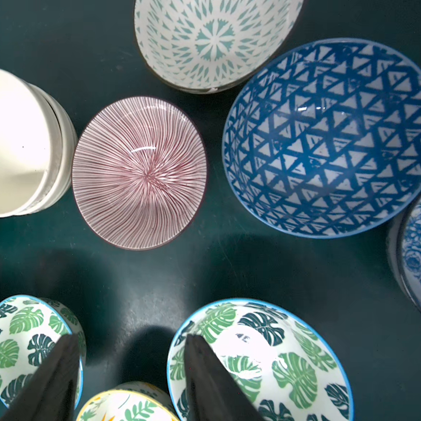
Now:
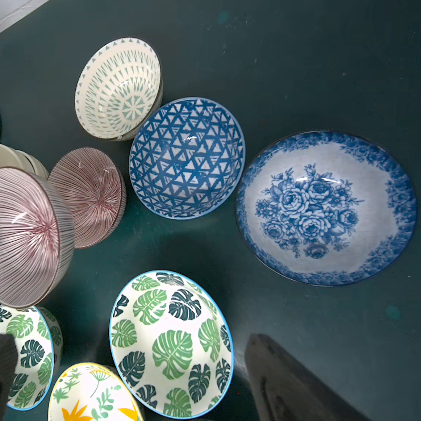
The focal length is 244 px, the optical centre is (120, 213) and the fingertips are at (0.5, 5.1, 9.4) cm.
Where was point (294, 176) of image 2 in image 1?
out of view
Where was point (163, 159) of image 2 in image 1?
[258, 132]
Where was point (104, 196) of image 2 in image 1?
[155, 170]
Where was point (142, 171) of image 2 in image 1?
[234, 148]
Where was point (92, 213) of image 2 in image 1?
[135, 191]
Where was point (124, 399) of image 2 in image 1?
[163, 417]
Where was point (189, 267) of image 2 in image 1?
[266, 282]
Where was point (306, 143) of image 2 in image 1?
out of view
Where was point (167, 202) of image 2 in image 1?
[261, 198]
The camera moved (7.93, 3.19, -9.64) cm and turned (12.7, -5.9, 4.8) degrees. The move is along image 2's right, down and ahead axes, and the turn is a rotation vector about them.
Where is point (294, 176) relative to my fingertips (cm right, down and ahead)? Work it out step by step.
In image 1: out of view, so can't triangulate
Estimated depth ~ 23.3 cm
Right of the camera ~ 16.6 cm
Down from the camera ~ -3.3 cm
Offset = (right, down, depth) - fingertips = (16.6, -3.3, 23.3) - (0.5, 5.1, 9.4) = (16.1, -8.4, 13.9) cm
Between the fingers? no
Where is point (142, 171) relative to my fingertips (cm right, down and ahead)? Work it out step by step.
In image 1: (234, 148)
Lens distortion: small
Corrected for the turn = (234, 148) rotated by (-12.7, 5.9, -4.8) degrees = (257, 191)
Parallax in x = 257 - 142 = 115 px
Pixels from centre = 257 - 120 = 137 px
Depth = (focal length * move right - pixels from centre * move ahead) / parallax = (244 * 7.93 - 137 * (-9.64)) / 115 = (1934.92 - (-1320.68)) / 115 = 3255.6 / 115 = 28.3 cm
Right of the camera ~ 2.6 cm
Down from the camera ~ -4.6 cm
Offset = (right, down, depth) - fingertips = (2.6, -4.6, 28.3) - (0.5, 5.1, 9.4) = (2.1, -9.7, 18.9) cm
Between the fingers? no
